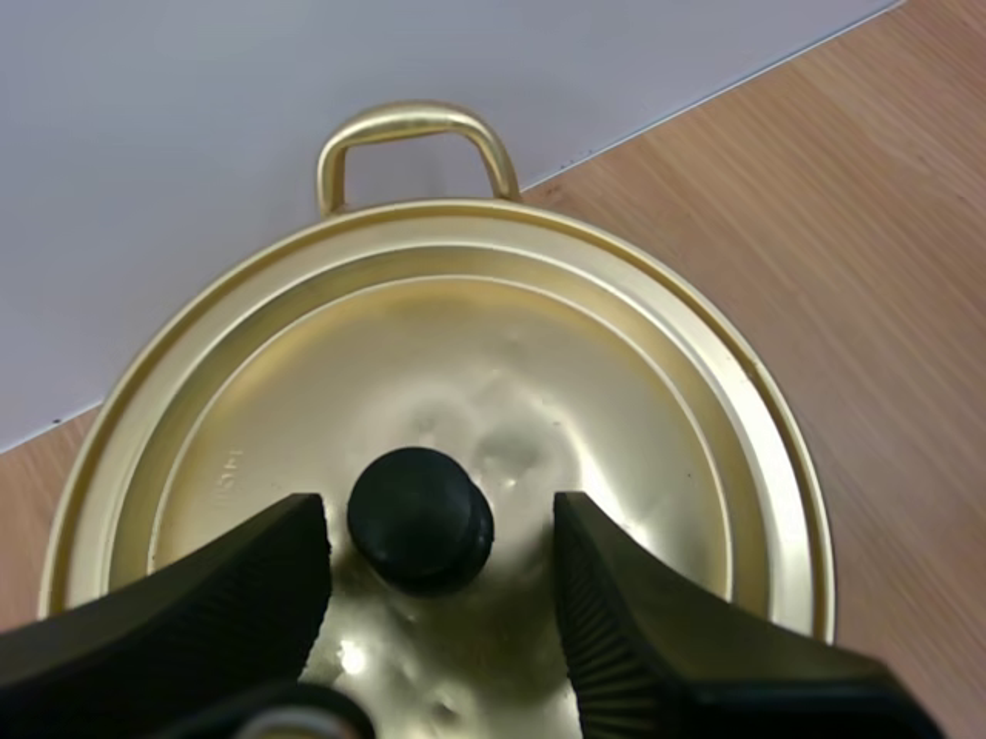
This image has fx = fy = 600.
I need the width of the black round knob near <419, 519>.
[A] 25 millimeters
[B] 54 millimeters
[C] 118 millimeters
[A]
What distance separates the black round knob near <419, 519> from the camera?
[A] 115 millimeters
[B] 62 millimeters
[A]
Estimate how far from the lens the lid near <495, 334> is.
[A] 151 millimeters
[B] 325 millimeters
[A]
